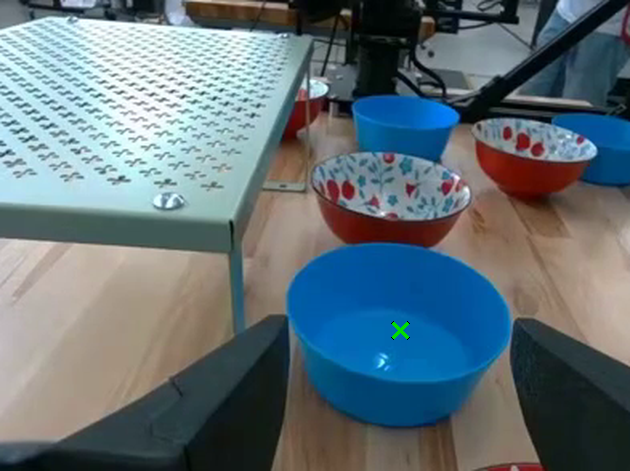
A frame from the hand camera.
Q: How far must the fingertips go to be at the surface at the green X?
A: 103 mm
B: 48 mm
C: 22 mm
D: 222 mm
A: D: 222 mm
